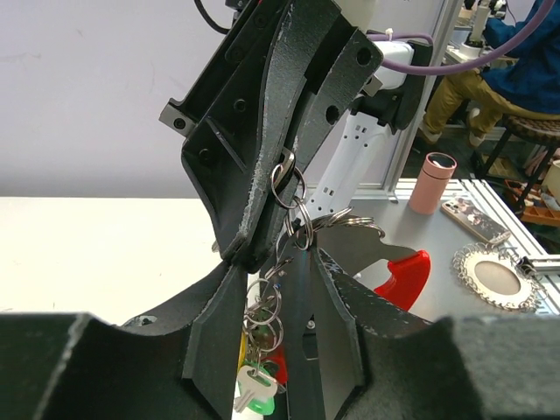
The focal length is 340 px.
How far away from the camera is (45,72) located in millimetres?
636

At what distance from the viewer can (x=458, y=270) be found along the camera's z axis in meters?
0.68

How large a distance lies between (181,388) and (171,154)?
2.501 ft

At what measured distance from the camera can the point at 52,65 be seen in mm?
629

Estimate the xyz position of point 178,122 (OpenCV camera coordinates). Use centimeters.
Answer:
(-5.5, -4.9, 18.1)

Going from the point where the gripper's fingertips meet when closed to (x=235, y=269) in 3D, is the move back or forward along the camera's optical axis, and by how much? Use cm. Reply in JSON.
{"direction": "back", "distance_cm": 3.2}

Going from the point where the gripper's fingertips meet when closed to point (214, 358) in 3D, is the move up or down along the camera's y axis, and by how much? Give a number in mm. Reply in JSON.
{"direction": "down", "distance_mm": 18}

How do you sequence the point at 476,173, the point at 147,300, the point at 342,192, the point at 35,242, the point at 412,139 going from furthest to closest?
1. the point at 476,173
2. the point at 412,139
3. the point at 35,242
4. the point at 147,300
5. the point at 342,192

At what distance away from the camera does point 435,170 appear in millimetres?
731

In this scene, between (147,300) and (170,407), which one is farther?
(147,300)

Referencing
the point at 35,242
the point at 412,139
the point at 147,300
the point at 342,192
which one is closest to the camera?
the point at 342,192

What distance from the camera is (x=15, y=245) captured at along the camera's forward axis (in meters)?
0.65

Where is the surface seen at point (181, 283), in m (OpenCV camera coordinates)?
(-0.180, 0.123, 0.614)

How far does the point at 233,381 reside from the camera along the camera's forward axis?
11.2 centimetres

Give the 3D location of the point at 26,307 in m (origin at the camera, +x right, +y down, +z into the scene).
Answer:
(-0.416, 0.150, 0.554)

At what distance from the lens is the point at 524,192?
1.86 metres

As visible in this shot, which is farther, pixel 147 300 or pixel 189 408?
pixel 147 300

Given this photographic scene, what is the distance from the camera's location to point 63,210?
2.377 ft

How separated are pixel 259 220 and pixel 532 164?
2.94 metres

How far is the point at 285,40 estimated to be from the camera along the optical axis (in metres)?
0.14

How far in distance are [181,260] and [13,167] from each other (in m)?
0.46

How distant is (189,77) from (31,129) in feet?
1.16

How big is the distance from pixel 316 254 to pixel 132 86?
668 millimetres

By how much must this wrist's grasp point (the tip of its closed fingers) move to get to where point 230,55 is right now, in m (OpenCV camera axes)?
(-0.023, -0.095, 0.016)

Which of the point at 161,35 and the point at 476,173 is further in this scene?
the point at 476,173

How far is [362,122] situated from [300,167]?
0.39 metres

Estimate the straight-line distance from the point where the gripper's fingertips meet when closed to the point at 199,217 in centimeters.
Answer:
61.9
